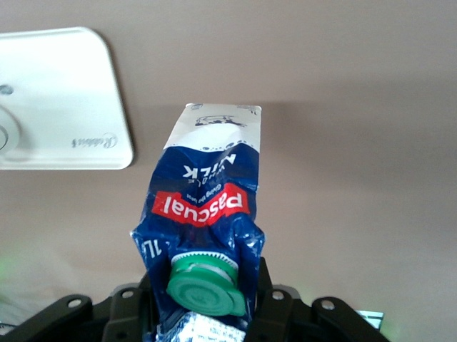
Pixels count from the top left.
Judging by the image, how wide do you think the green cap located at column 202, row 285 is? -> 3.2 centimeters
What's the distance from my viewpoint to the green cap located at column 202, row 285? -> 11.6 centimeters
